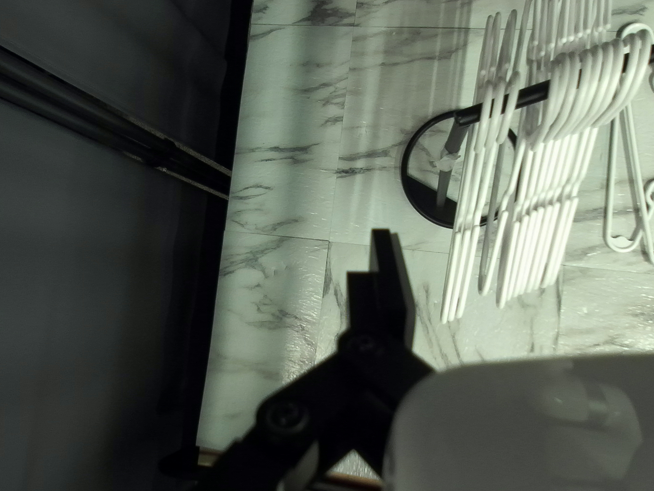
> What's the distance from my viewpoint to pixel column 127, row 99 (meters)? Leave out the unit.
0.654
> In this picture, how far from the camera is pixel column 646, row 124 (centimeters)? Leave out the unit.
62.7
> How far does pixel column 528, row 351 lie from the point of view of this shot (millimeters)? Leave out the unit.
629
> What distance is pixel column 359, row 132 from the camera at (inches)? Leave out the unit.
27.6
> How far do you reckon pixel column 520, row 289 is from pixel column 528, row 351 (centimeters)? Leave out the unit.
23.6
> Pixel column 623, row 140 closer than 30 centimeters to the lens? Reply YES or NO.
NO
